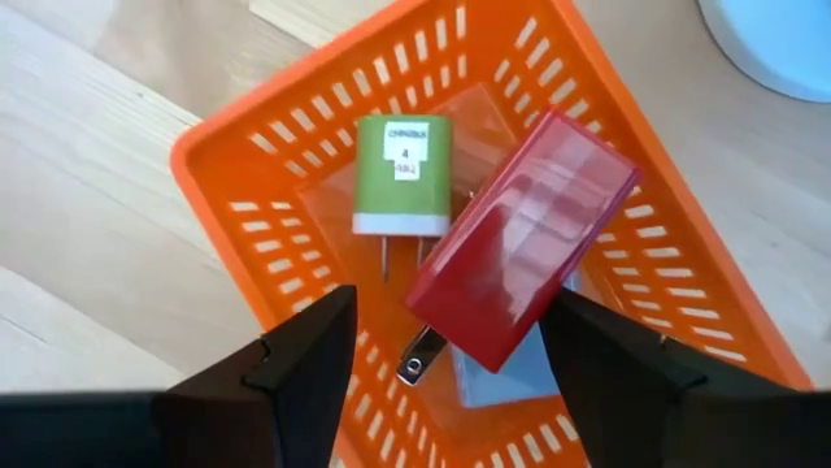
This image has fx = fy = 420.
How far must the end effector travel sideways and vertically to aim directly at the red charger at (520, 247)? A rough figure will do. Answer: Right 0.01 m and up 0.02 m
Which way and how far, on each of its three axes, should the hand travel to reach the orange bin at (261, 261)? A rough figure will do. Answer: Left 0.05 m, up 0.01 m and forward 0.01 m
